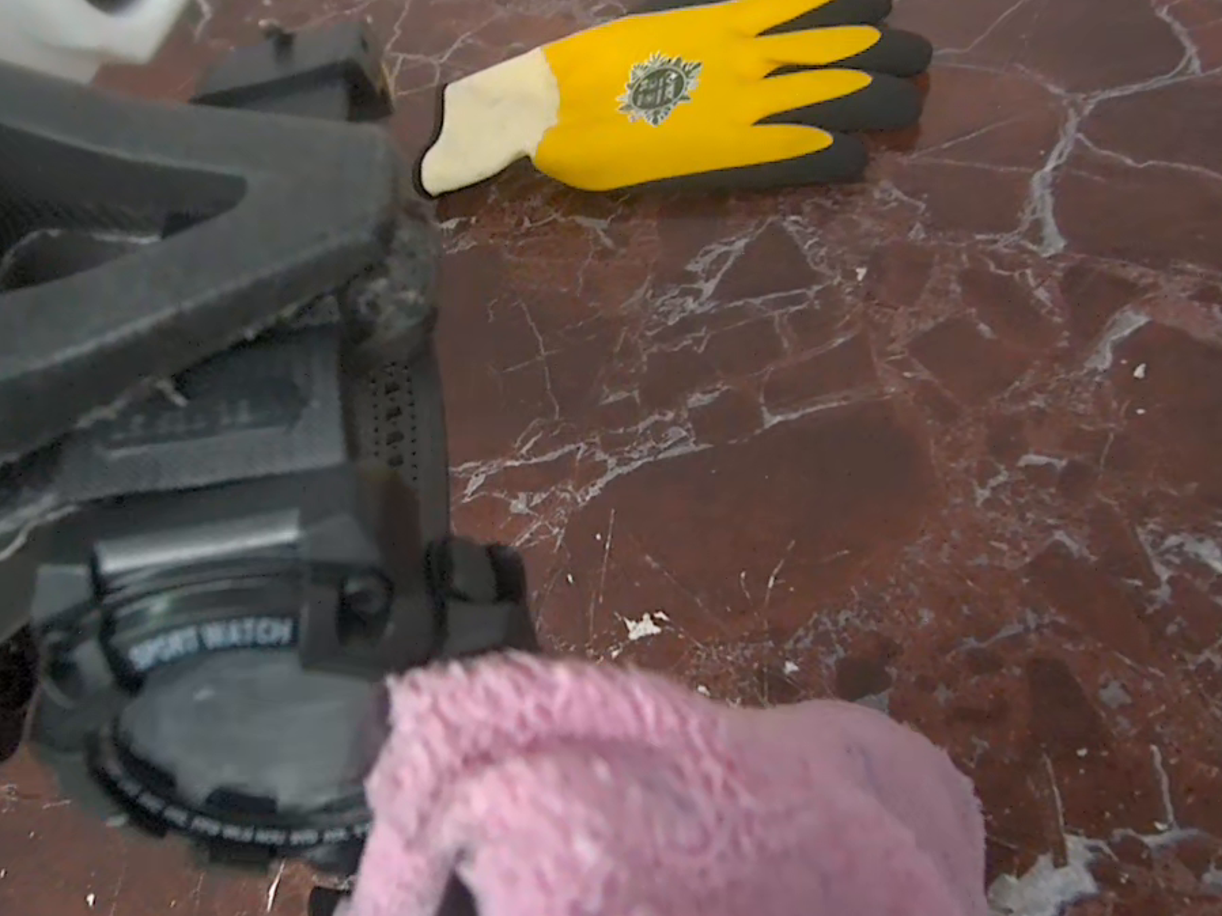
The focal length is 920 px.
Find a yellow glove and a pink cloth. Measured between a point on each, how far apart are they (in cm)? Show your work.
Yellow glove: pixel (708, 93), depth ~ 43.1 cm
Pink cloth: pixel (726, 869), depth ~ 7.7 cm
Gap in the image plane ~ 16.9 cm
Depth gap = 43.1 - 7.7 = 35.4 cm
Total distance = sqrt(gap in the image plane**2 + depth gap**2) = sqrt(16.9**2 + 35.4**2) = 39.2 cm
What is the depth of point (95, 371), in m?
0.087
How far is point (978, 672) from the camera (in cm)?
29.1
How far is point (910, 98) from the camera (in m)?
0.408
